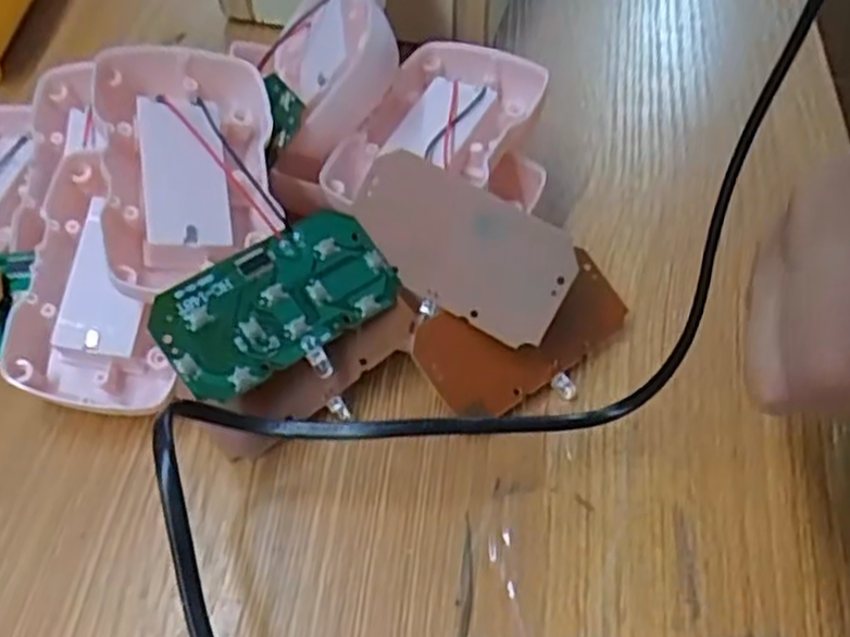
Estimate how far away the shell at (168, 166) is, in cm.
26.4
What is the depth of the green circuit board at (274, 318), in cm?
24.8
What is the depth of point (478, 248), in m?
0.254
